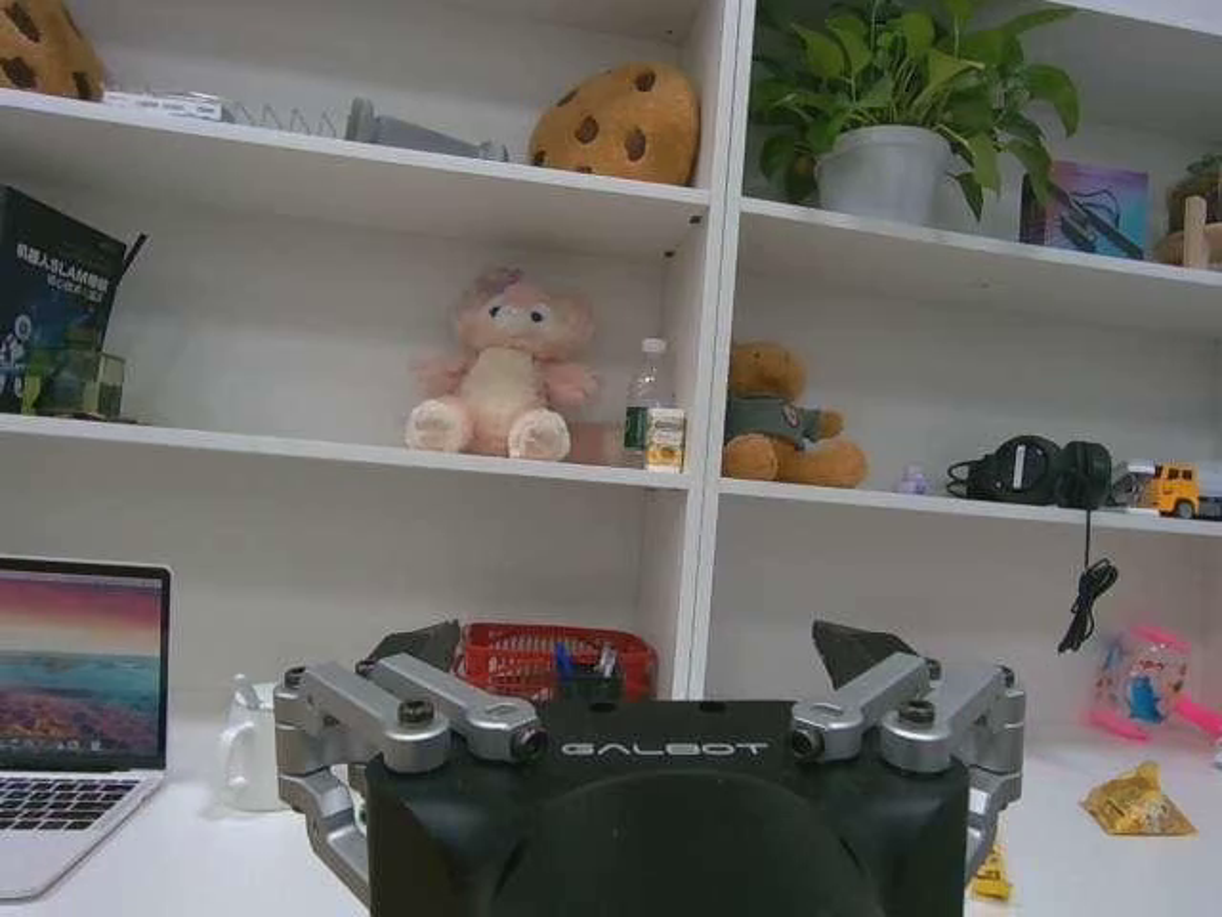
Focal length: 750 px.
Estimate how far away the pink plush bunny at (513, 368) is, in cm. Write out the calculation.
Real size ≈ 19.3 cm
Edges: (456, 357), (596, 386)
Size in the image = √((596 − 456)² + (386 − 357)²) = 143 px
Distance from the camera = focal length × real size ÷ size in the image = 750 × 19.3 ÷ 143 = 101.2 cm
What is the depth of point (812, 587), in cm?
115.8
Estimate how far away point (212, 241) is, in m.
1.035
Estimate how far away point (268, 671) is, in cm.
102.1
